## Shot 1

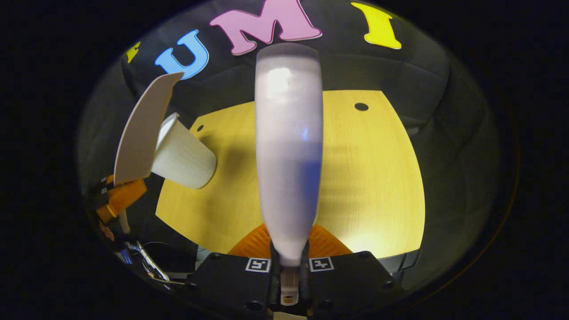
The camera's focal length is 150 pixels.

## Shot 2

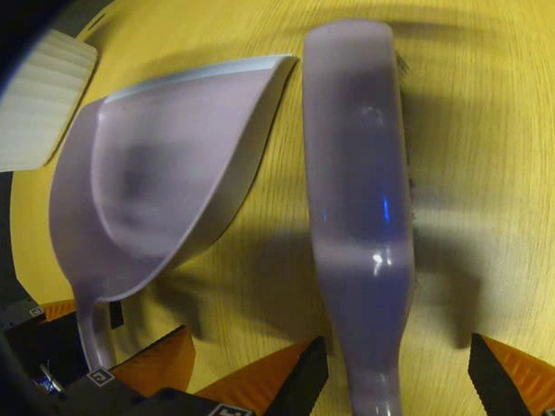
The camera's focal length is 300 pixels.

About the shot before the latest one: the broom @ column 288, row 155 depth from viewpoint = 77 mm
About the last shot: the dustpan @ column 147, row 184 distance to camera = 173 mm
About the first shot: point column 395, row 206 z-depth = 242 mm
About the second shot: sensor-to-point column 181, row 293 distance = 172 mm
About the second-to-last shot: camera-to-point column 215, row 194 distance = 413 mm
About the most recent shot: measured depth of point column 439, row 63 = 111 mm
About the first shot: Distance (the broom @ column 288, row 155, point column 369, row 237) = 287 mm
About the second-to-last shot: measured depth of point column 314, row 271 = 60 mm
